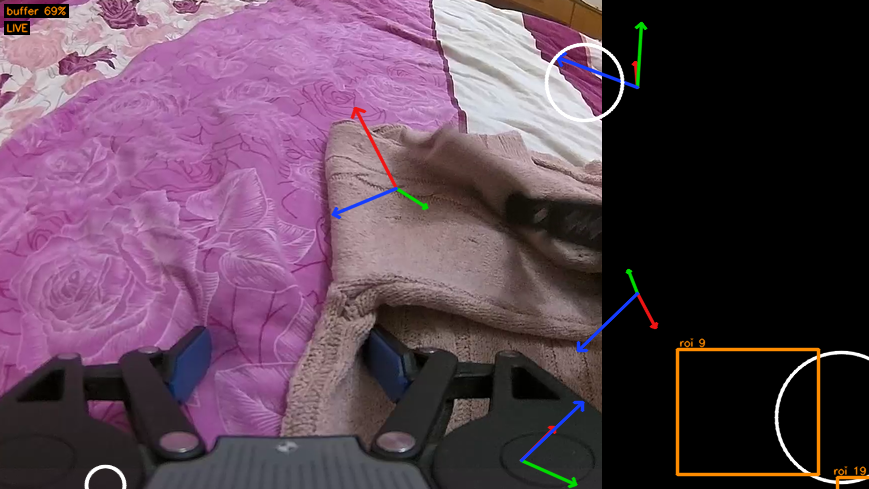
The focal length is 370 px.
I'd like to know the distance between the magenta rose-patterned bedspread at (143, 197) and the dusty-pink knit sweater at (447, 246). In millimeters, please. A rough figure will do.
Around 180 mm

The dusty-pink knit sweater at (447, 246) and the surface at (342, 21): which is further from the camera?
The surface at (342, 21)

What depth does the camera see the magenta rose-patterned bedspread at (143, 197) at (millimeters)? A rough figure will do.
Around 212 mm

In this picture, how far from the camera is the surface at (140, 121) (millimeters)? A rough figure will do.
Around 301 mm

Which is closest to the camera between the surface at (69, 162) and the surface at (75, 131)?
The surface at (69, 162)

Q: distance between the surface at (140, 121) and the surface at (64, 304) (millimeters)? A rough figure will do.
Around 203 mm

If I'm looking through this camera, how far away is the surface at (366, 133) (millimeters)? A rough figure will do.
Around 271 mm

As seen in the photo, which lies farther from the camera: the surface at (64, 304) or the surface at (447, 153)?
The surface at (447, 153)

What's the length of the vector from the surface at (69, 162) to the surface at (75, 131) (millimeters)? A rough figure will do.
Around 66 mm

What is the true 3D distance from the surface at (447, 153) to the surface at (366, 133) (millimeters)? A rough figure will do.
Around 76 mm

